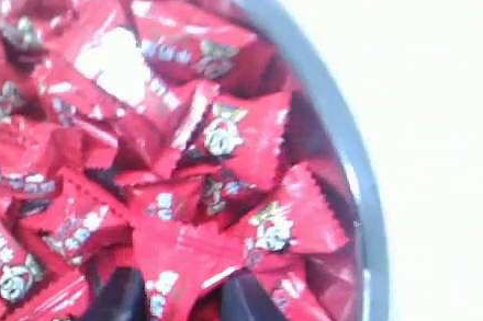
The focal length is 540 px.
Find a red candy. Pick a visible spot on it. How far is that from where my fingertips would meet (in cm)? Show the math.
Where the fingertips would meet: at (182, 304), depth: about 12.0 cm
Red candy: at (188, 42), depth: about 14.5 cm
Ahead = object depth - fingertip depth = 14.5 - 12.0 = 2.5 cm
Right of the fingertips: about 0.1 cm
Down from the fingertips: about -6.4 cm
Distance = sqrt(ahead^2 + right^2 + down^2) = sqrt(2.5^2 + 0.1^2 + (-6.4)^2) = 6.9 cm
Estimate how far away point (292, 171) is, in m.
0.17
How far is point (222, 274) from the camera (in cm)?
10.7
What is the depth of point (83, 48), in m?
0.14
